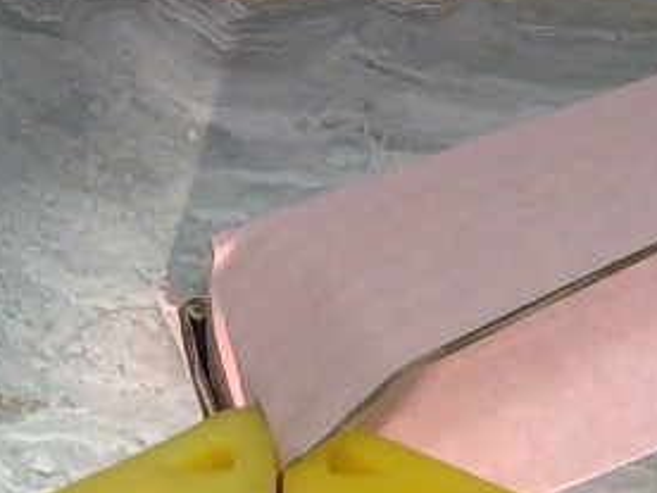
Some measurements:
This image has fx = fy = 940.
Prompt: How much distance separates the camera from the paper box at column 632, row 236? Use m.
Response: 0.120 m, roughly.

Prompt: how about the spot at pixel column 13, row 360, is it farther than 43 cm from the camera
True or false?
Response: False.

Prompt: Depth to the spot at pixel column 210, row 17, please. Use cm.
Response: The camera is 22.8 cm from the spot at pixel column 210, row 17.

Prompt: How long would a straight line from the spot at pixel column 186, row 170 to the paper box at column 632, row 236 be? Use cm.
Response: The distance is about 13.2 cm.

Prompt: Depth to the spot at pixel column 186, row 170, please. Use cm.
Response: Around 22.9 cm.

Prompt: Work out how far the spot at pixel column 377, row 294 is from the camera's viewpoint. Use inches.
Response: 4.6 in, roughly.

